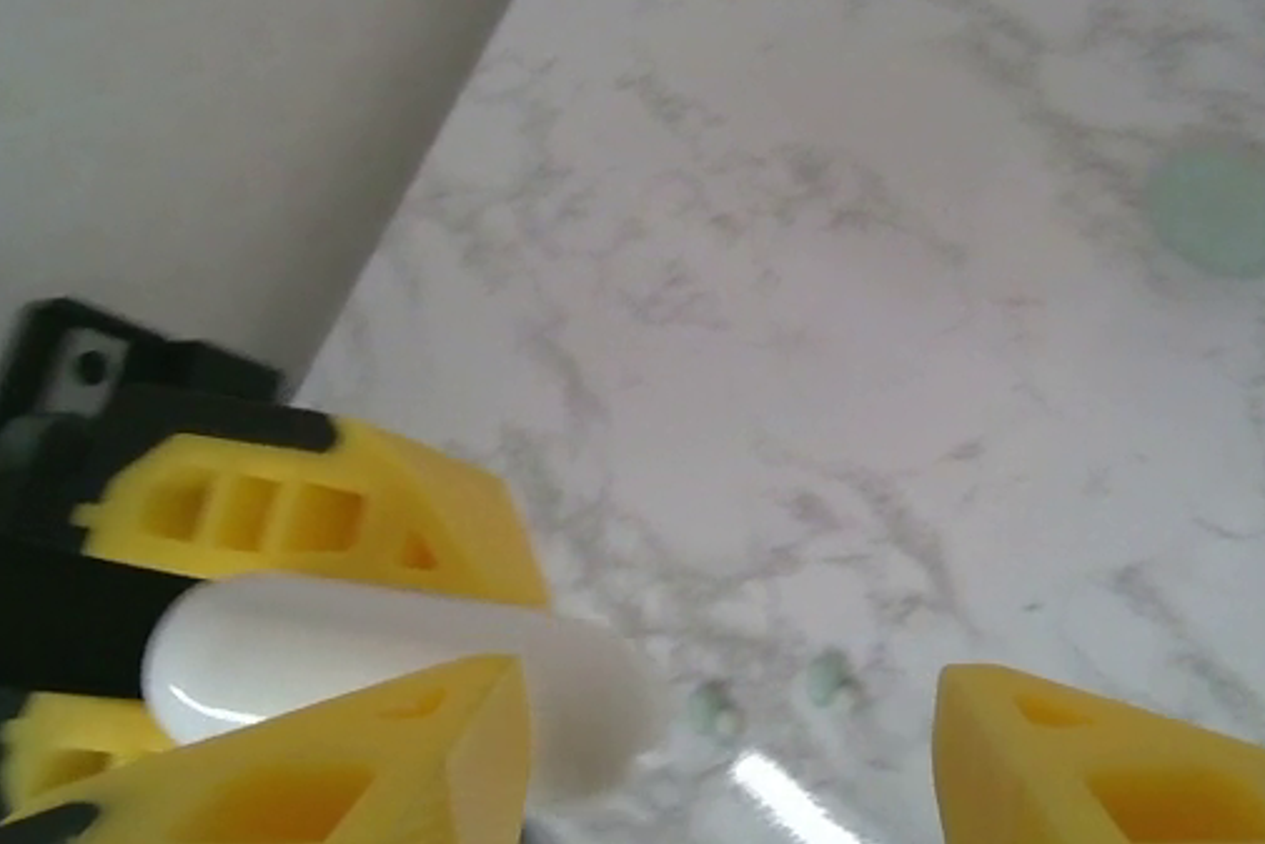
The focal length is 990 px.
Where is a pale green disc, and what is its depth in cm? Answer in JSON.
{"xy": [1221, 209], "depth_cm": 40.6}
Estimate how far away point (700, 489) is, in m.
0.513
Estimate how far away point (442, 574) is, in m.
0.132
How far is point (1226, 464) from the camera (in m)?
0.386
